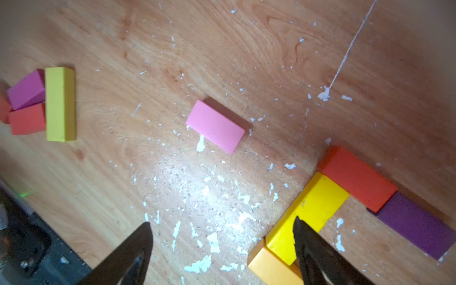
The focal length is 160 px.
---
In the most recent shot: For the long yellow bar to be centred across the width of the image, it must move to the left.
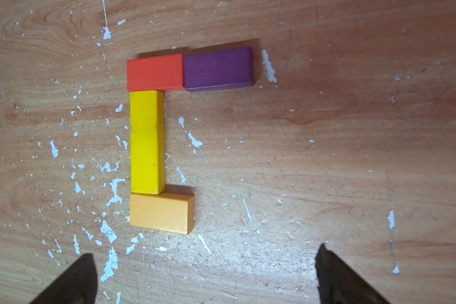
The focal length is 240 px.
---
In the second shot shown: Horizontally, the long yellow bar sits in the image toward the left.
